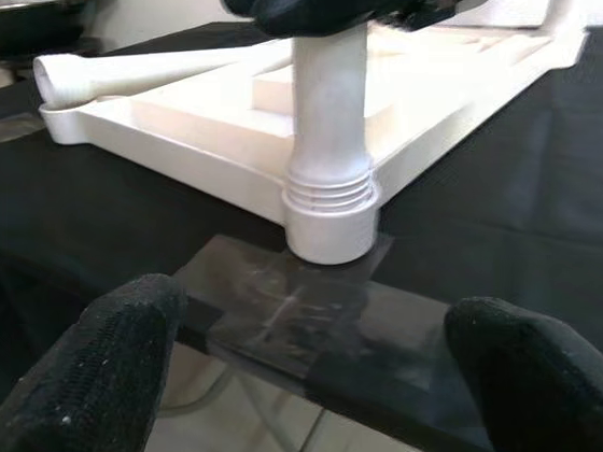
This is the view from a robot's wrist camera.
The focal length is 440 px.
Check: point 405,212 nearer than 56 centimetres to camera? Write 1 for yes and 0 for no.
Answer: 1
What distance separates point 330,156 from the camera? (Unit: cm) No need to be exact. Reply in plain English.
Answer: Point 330,156 has a depth from the camera of 24 centimetres.
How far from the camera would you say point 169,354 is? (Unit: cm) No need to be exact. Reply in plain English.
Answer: From the viewpoint of this photo, point 169,354 is 9 centimetres away.
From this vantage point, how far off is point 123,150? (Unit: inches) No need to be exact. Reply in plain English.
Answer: The z-distance from the camera to point 123,150 is 16 inches.
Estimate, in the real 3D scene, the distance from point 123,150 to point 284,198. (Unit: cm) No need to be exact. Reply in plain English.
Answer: Measured point to point, point 123,150 and point 284,198 are 21 centimetres apart.
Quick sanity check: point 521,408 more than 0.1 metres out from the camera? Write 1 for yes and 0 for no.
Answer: 0
